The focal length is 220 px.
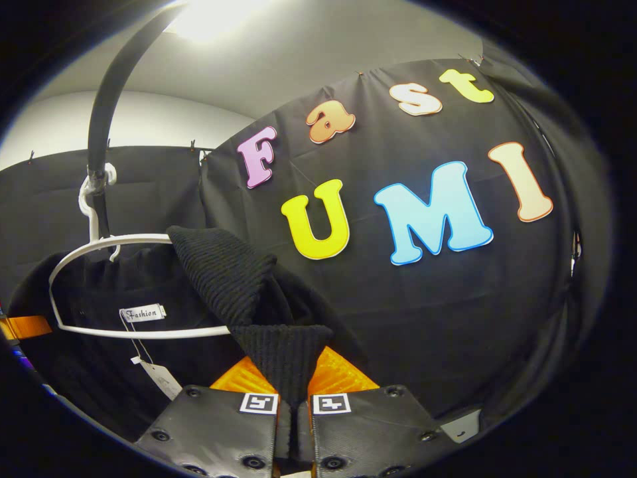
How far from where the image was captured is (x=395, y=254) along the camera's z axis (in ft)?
2.234

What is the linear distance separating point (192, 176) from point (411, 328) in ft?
5.906

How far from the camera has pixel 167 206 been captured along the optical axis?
3.774 feet

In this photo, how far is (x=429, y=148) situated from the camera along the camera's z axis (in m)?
0.595

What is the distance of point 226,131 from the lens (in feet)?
7.931

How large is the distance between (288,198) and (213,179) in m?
0.695

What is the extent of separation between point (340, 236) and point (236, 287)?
0.695m

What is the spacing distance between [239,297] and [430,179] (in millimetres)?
696

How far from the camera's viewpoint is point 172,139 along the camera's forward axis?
1541mm

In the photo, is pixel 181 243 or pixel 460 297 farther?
pixel 460 297

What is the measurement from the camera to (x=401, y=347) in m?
0.629

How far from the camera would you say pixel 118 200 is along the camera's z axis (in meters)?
0.810

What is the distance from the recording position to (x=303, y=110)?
0.861 m

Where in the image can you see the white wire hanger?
(134, 285)

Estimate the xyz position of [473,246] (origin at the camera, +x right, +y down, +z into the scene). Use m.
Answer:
(0.484, 0.022, 0.526)

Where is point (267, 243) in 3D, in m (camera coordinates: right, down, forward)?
(-0.249, 0.024, 1.018)

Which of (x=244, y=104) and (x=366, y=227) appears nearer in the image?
(x=366, y=227)

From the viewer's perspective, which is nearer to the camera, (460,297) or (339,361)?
(339,361)
